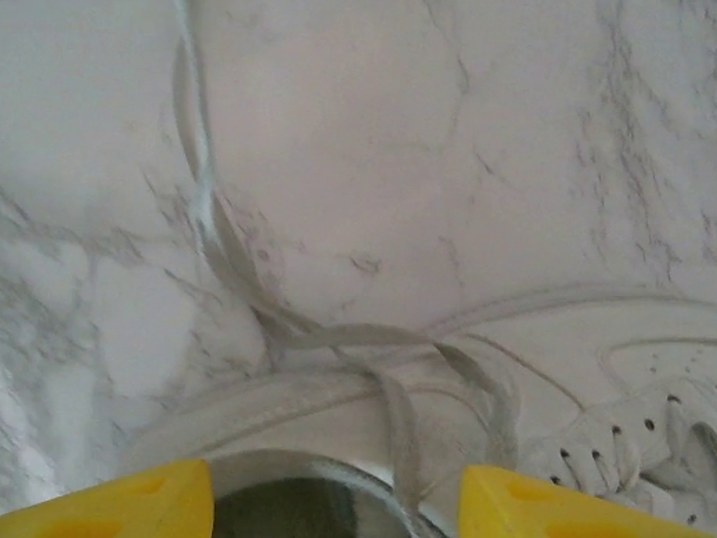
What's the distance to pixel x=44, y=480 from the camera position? Approx. 0.210 meters
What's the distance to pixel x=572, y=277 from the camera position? Approx. 0.251 meters
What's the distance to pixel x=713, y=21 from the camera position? Approx. 0.273 meters
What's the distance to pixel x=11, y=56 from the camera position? Approx. 0.223 meters
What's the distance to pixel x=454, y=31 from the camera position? Approx. 0.253 meters
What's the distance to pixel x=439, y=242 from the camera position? Approx. 0.244 meters
